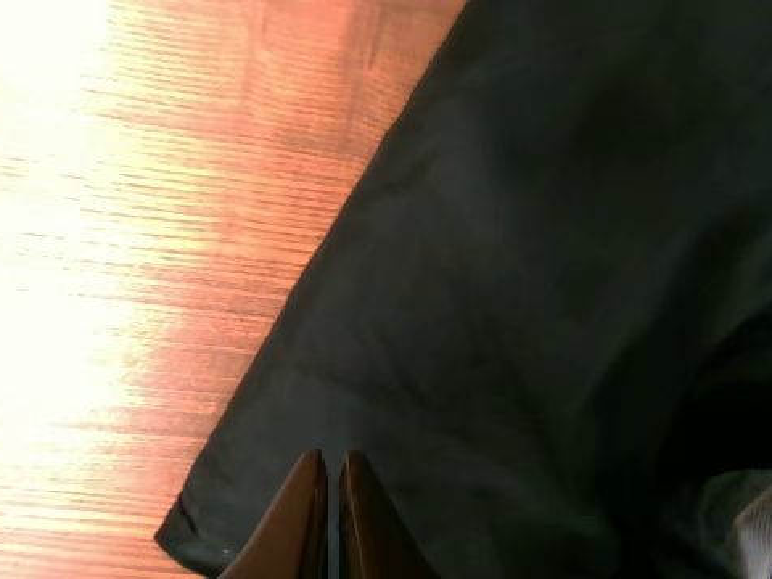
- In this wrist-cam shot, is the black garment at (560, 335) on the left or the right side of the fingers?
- right
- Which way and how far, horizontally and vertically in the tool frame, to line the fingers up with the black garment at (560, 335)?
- 9.7 centimetres right, 4.5 centimetres down
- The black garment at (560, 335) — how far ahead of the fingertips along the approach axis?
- 12.4 centimetres
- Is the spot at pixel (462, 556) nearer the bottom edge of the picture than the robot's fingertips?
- yes
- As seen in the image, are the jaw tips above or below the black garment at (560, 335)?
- below
